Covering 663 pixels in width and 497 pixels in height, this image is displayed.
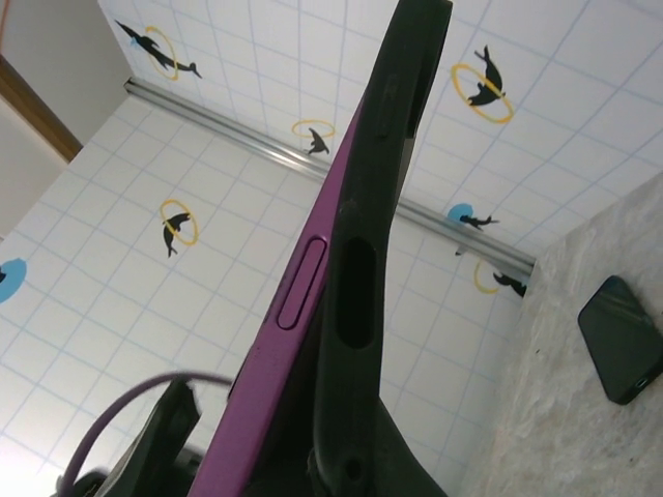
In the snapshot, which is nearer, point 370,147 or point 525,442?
point 370,147

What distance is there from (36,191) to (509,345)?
2.31 metres

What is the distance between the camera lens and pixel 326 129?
0.76 metres

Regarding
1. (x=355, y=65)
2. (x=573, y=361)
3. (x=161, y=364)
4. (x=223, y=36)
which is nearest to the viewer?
(x=573, y=361)

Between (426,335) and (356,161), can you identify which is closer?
(356,161)

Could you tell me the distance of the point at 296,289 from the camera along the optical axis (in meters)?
0.08

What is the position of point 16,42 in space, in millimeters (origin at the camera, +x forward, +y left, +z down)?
(1602, 1274, -822)

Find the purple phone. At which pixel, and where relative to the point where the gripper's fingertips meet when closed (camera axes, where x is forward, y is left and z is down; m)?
(295, 312), offset (-0.020, 0.009, -0.023)

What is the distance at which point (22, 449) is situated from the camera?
0.66 m

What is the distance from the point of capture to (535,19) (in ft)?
1.39

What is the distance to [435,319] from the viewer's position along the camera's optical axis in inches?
30.65

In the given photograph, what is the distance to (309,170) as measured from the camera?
85.0cm

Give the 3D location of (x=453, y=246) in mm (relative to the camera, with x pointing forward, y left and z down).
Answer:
(835, -242, -4)

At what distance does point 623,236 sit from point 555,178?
136 mm

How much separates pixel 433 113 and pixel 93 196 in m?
0.69

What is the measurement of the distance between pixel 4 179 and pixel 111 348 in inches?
66.77

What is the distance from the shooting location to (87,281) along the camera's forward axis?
76.4 cm

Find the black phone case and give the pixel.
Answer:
[385, 198]

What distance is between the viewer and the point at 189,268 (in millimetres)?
785
